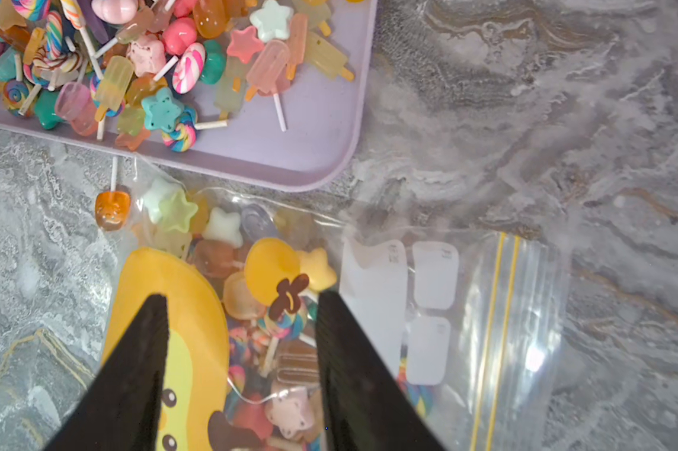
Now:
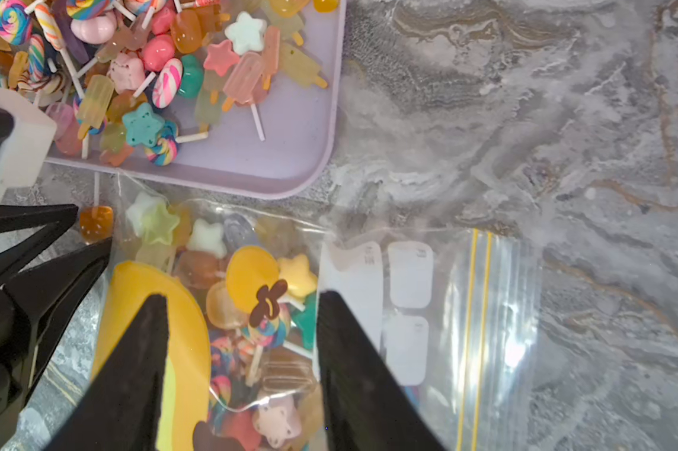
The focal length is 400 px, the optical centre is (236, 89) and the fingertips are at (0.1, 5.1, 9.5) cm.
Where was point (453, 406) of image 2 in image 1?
[469, 406]
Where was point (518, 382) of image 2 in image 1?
[537, 386]
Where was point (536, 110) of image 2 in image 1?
[568, 114]
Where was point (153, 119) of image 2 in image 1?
[173, 104]
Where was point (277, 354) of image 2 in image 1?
[294, 346]
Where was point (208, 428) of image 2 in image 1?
[223, 417]
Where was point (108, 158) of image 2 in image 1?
[124, 142]
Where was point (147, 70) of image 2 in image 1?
[168, 54]
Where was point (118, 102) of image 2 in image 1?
[137, 85]
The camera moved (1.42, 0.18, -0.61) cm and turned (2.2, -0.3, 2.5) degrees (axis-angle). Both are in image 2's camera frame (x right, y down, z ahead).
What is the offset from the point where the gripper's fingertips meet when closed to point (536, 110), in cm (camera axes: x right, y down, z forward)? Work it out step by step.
Match in image 1: (568, 114)
Lens distortion: small
With the camera's turn undone = (568, 114) rotated by (-2.2, 0.3, -2.5) degrees = (573, 115)
Parallax in x = 573 − 536 = 37 px
Pixels from centre = 573 − 236 = 337 px
Depth = (focal length × move right − pixels from centre × move ahead) / parallax = (400 × 1.42 − 337 × (-0.61)) / 37 = (568 − (-205.57)) / 37 = 773.57 / 37 = 20.9 cm
Right of the camera = (x − centre x) × depth / focal length = (536 − 236) × 20.9 / 400 = 15.7 cm
Down from the camera = (y − centre y) × depth / focal length = (110 − 89) × 20.9 / 400 = 1.1 cm
Offset = (right, down, depth) − fingertips = (15.7, 1.1, 20.9) − (0.1, 5.1, 9.5) = (15.6, -4.0, 11.4) cm
Between the fingers? no
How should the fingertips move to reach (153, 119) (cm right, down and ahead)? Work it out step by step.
Match in image 1: (173, 104)
Lens distortion: small
With the camera's turn undone = (173, 104) rotated by (-2.2, 0.3, -2.5) degrees = (176, 122)
Parallax in x = 176 − 153 = 23 px
Pixels from centre = 176 − 236 = -60 px
Depth = (focal length × move right − pixels from centre × move ahead) / parallax = (400 × 1.42 − (-60) × (-0.61)) / 23 = (568 − 36.6) / 23 = 531.4 / 23 = 23.1 cm
Right of the camera = (x − centre x) × depth / focal length = (153 − 236) × 23.1 / 400 = -4.8 cm
Down from the camera = (y − centre y) × depth / focal length = (119 − 89) × 23.1 / 400 = 1.7 cm
Offset = (right, down, depth) − fingertips = (-4.8, 1.7, 23.1) − (0.1, 5.1, 9.5) = (-4.9, -3.4, 13.6) cm
Between the fingers? no
